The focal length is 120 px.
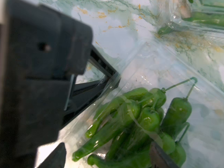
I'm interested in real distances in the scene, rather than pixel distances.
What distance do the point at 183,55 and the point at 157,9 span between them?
9.3cm

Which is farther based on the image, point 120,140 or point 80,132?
point 80,132

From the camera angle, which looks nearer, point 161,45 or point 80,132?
point 80,132

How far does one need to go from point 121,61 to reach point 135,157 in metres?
0.13

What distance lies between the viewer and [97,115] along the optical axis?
15.7cm

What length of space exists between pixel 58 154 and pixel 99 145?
71 millimetres

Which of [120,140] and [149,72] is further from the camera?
[149,72]

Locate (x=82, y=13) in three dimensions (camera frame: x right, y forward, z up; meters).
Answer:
(-0.054, 0.206, 0.119)

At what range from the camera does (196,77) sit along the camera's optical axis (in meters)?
0.20

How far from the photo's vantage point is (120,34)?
0.673 feet

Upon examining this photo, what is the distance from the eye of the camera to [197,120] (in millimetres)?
187

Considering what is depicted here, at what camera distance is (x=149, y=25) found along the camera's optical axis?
214 mm

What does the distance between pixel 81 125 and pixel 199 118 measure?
0.18 m

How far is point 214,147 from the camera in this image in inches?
7.13

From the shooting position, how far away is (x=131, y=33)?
8.16 inches

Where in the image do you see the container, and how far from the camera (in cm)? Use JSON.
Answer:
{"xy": [201, 115], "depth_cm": 18.9}

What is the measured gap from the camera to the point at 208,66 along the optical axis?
208mm

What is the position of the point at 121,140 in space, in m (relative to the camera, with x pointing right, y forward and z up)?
(0.011, 0.139, -0.062)
